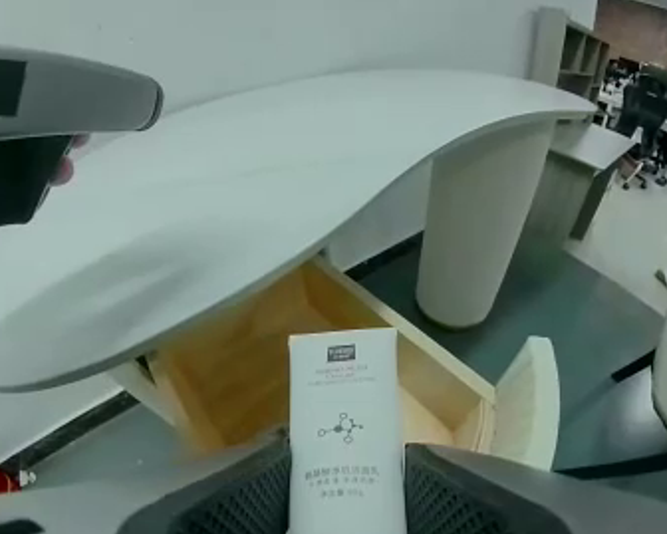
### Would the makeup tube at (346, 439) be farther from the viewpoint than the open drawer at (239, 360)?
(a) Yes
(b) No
(b) No

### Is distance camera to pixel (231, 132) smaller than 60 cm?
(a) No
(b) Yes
(b) Yes

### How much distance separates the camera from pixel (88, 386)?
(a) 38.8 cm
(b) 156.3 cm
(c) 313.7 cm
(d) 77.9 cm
(d) 77.9 cm

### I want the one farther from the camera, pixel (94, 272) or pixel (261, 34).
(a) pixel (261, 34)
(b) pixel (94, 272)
(a) pixel (261, 34)

